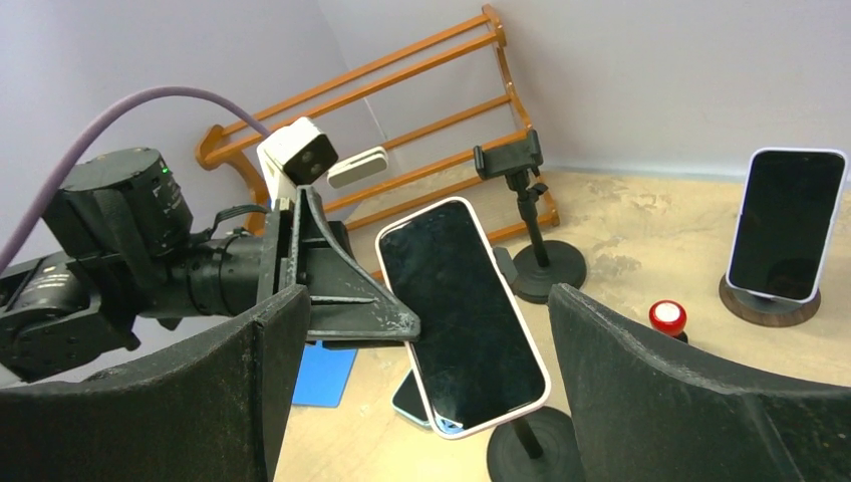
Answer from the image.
<question>Suppose the robot picks up the red-capped knob, then the phone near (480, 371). Which way does its hand move between the picks, right or left?</question>
<answer>left</answer>
<question>Which way, left or right in the camera's view, would the phone move if kicked on the side turned away from the red-capped knob?</question>
<answer>right</answer>
<question>Suppose someone stood far beyond both objects, looking straight back toward the camera. Which would be farther from them, the phone or the red-capped knob?</question>
<answer>the phone</answer>
<question>First claim: the red-capped knob is closer to the camera than the phone. Second claim: the phone is closer to the camera than the red-capped knob. Which should be rejected, the first claim or the second claim?</question>
<answer>the first claim</answer>
